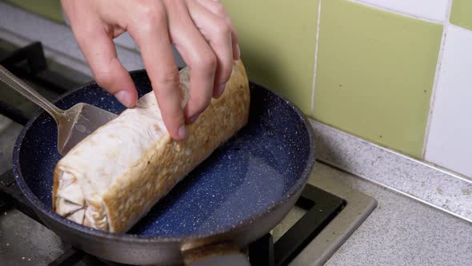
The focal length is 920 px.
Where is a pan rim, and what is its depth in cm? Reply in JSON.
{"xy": [157, 238], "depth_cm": 62.7}
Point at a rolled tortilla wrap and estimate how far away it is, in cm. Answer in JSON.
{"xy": [142, 159], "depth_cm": 69.4}
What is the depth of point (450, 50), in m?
0.717
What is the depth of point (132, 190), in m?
0.689
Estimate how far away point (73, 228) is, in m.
0.636
